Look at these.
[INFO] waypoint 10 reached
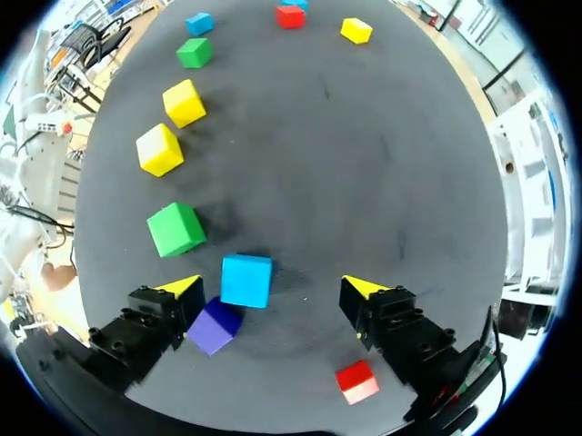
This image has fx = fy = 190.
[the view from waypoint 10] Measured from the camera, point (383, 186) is 15 cm away.
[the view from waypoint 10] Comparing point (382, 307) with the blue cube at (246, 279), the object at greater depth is the blue cube at (246, 279).
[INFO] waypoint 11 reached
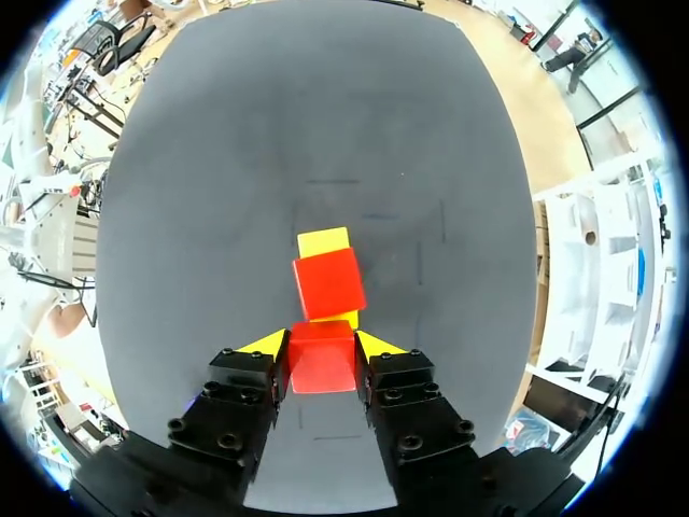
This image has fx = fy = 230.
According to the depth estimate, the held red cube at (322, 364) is 9 cm from the camera.
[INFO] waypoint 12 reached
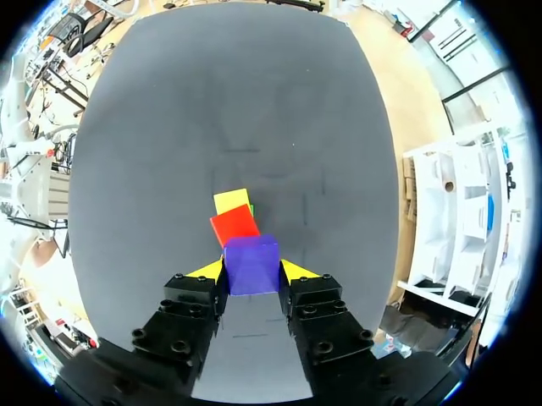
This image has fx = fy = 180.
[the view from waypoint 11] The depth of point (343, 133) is 24 cm.
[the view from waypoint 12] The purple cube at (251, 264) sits 10 cm from the camera.
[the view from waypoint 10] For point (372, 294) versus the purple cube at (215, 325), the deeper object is the purple cube at (215, 325).
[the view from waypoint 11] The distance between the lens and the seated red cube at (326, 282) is 11 cm.
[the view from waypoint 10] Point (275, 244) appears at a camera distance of 15 cm.
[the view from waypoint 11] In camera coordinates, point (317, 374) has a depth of 9 cm.
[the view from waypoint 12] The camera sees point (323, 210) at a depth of 26 cm.
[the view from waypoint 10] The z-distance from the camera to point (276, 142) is 16 cm.
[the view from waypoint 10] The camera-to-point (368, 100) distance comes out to 16 cm.
